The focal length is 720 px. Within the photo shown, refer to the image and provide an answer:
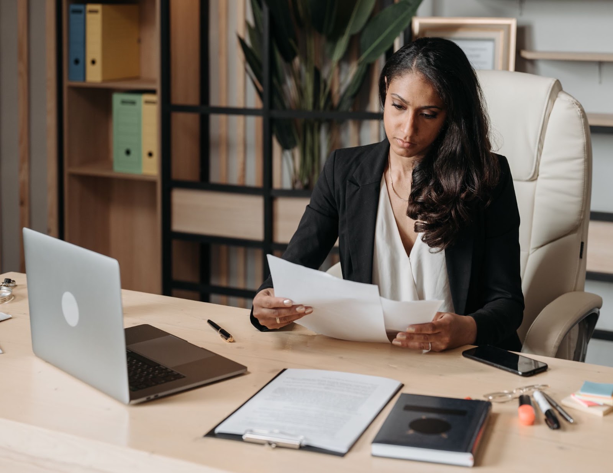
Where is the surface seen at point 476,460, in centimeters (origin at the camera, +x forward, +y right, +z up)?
(95, 22, -29)

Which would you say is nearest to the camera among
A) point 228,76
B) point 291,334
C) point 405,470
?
point 405,470

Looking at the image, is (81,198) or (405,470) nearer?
(405,470)

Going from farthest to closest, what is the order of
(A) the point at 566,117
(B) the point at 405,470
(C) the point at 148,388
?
(A) the point at 566,117
(C) the point at 148,388
(B) the point at 405,470

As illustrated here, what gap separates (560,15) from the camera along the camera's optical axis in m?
2.73

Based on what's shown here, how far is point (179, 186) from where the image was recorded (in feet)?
10.2

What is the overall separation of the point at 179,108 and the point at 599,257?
68.8 inches

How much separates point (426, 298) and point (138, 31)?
2.26 metres

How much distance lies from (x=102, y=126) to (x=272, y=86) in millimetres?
1058

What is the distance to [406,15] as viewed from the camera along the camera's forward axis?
8.77 feet

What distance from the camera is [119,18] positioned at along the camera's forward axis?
3199 millimetres

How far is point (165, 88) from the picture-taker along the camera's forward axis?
9.96ft

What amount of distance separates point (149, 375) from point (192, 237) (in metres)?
1.97

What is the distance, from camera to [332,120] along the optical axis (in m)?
3.09

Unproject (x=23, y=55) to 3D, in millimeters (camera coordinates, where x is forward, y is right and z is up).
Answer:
(3398, -1326, 847)

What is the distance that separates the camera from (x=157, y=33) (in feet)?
9.77

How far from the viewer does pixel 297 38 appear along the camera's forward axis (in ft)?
9.78

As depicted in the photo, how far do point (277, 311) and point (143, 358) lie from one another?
0.26 m

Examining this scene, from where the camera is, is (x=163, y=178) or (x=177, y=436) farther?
(x=163, y=178)

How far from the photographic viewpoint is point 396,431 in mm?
1000

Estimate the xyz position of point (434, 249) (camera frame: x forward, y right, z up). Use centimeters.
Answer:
(164, 29, -3)

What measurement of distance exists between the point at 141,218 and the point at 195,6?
1.06 metres
